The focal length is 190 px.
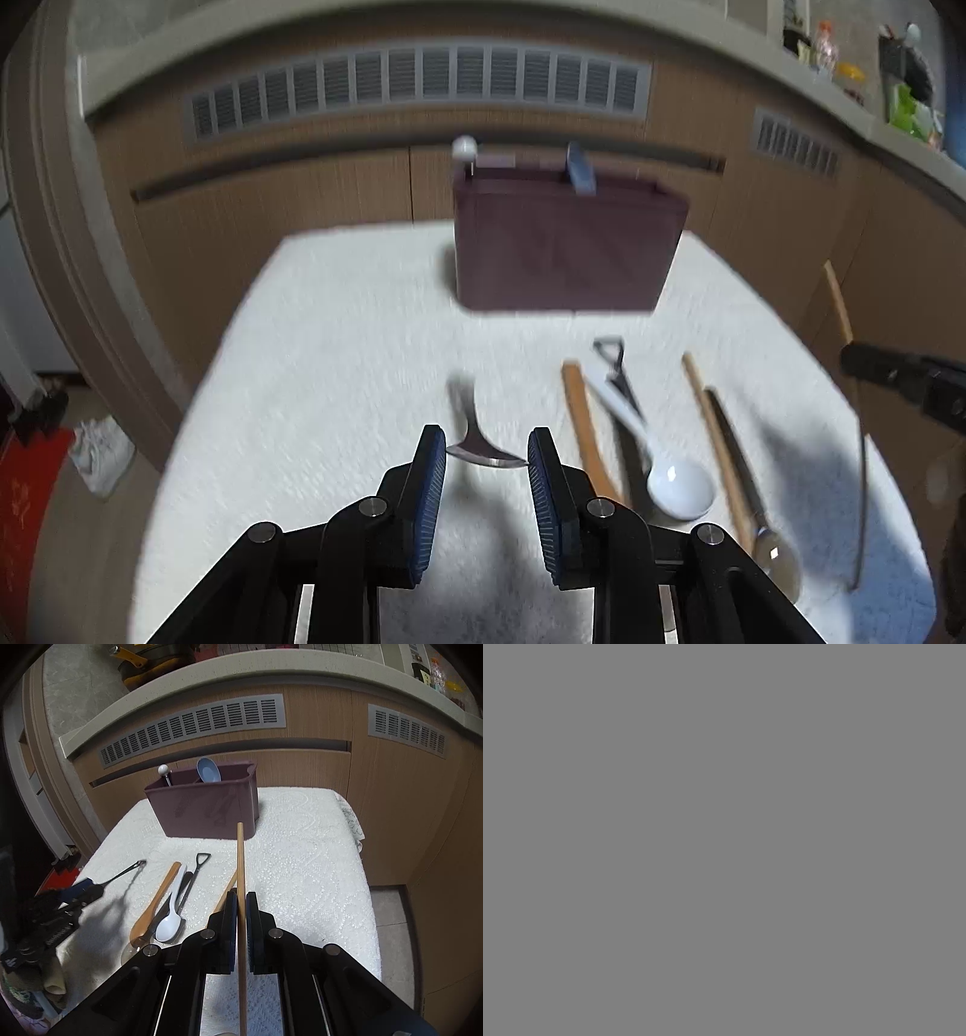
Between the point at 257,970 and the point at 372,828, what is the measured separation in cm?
55.2

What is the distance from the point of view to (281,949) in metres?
0.07

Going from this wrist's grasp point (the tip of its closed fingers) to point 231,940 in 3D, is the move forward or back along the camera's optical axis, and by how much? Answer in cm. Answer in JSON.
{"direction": "back", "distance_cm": 5.6}

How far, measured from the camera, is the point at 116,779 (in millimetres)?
508

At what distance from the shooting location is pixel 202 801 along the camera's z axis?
26.6cm

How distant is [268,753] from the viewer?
384 millimetres

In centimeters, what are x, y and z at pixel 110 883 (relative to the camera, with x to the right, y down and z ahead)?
(-23.6, 6.3, 27.4)

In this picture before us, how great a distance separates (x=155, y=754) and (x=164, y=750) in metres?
0.03

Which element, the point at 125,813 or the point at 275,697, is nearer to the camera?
the point at 275,697

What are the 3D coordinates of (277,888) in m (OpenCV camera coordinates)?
(0.046, 0.051, 0.227)

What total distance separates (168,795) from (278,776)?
269mm

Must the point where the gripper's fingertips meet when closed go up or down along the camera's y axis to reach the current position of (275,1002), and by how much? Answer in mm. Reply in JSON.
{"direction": "down", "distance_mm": 110}

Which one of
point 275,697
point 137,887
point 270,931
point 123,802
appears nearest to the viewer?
point 270,931

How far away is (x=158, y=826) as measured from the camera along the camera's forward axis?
38.1 cm

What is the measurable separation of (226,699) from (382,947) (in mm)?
979

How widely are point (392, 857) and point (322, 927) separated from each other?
1.811 ft

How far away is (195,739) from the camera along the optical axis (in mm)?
385

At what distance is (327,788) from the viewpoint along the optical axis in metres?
0.41

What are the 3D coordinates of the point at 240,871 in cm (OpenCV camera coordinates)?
(0.0, 1.8, 14.6)

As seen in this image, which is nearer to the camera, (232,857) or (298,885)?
(298,885)

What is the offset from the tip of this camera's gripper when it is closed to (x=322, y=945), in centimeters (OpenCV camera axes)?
(8.6, 6.6, 3.4)

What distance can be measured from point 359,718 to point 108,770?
743 millimetres

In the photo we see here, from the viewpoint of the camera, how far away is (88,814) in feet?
1.95

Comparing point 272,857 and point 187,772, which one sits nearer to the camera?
point 272,857

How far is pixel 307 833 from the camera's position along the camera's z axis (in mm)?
293

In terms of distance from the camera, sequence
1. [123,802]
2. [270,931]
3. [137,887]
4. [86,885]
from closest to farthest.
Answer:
[270,931], [86,885], [137,887], [123,802]

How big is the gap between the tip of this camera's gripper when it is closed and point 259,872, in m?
0.12
